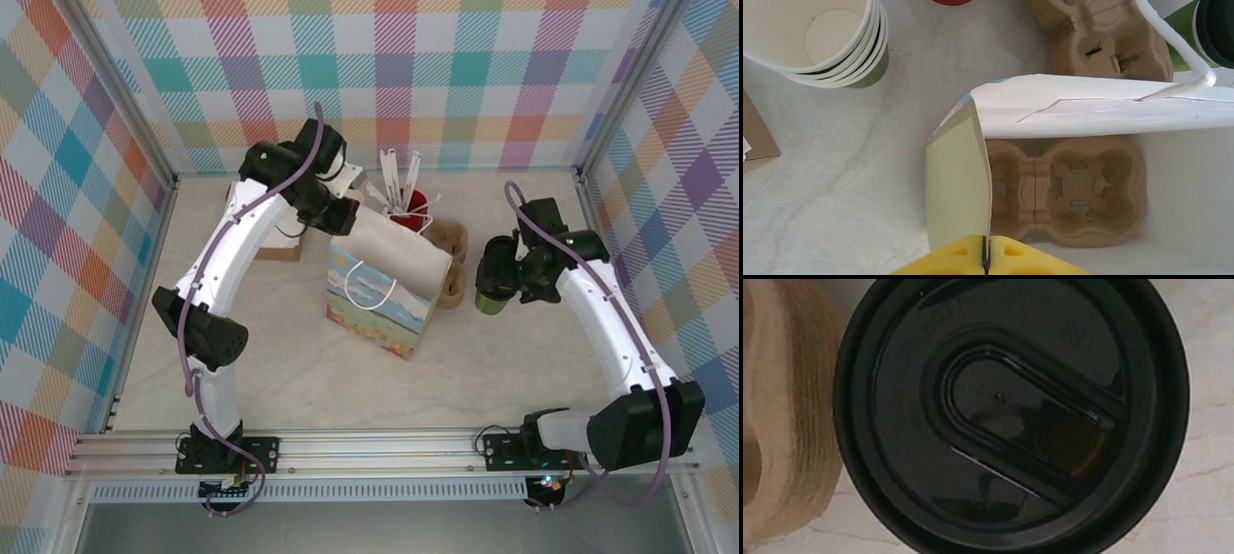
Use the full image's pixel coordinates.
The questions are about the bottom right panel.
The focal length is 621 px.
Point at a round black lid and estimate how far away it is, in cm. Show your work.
Position in the image: (1013, 391)
Edges: (838, 396), (1187, 396)
Span in the image = 1187 - 838 = 349 px
Physical span ≈ 8.6 cm
Distance = focal length · physical span / span in the image = 621 · 8.6 / 349 = 15.3 cm
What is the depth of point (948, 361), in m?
0.145
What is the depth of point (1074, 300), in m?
0.139
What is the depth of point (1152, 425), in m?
0.141
